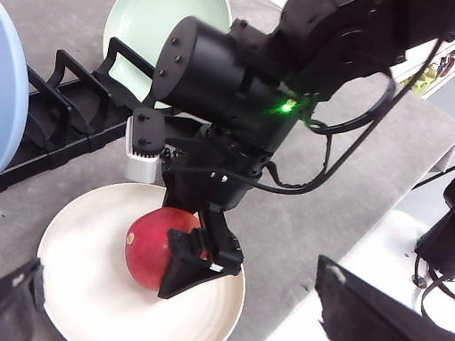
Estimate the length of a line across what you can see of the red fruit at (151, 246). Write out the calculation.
Actual size ≈ 7.1 cm
Endpoints: (132, 276), (176, 209)
Size in pixels = sqrt((176 - 132)^2 + (276 - 209)^2) = 80 px
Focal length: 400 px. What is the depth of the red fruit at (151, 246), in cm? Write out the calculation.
Distance from the camera = focal length * actual size / size in pixels = 400 * 7.1 / 80 = 35.5 cm
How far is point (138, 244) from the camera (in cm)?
35.3
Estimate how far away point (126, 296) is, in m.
0.391
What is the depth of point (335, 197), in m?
0.579
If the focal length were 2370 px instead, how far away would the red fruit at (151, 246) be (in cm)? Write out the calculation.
Distance from the camera = focal length * actual size / size in pixels = 2370 * 7.1 / 80 = 210.3 cm
